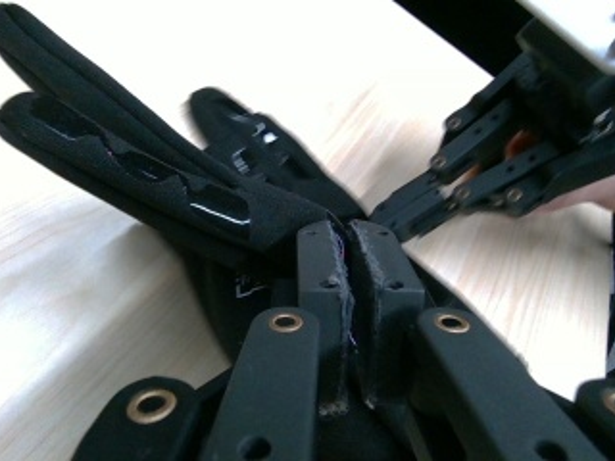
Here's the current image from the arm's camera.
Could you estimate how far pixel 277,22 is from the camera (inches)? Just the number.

12.7

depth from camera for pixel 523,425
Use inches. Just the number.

2.0

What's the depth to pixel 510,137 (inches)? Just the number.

8.4

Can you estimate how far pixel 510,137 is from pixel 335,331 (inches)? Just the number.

7.0

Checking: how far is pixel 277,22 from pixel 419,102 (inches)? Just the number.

5.1

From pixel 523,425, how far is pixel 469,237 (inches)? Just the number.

9.2

